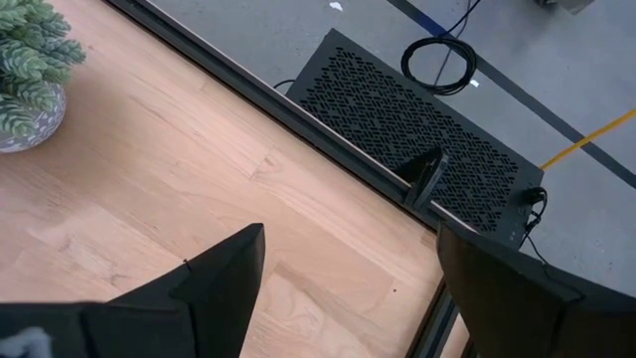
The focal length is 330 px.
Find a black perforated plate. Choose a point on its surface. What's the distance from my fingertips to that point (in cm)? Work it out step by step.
Where the fingertips would meet: at (352, 236), depth ~ 10.9 cm
Black perforated plate: at (376, 108), depth ~ 70.1 cm
Ahead = object depth - fingertip depth = 70.1 - 10.9 = 59.2 cm
Right of the fingertips ~ 10.8 cm
Down from the fingertips ~ -17.6 cm
Straight-line distance = sqrt(ahead**2 + right**2 + down**2) = sqrt(59.2**2 + 10.8**2 + (-17.6)**2) = 62.7 cm
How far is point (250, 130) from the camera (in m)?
0.34
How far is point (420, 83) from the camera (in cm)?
140.2
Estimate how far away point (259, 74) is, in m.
1.26
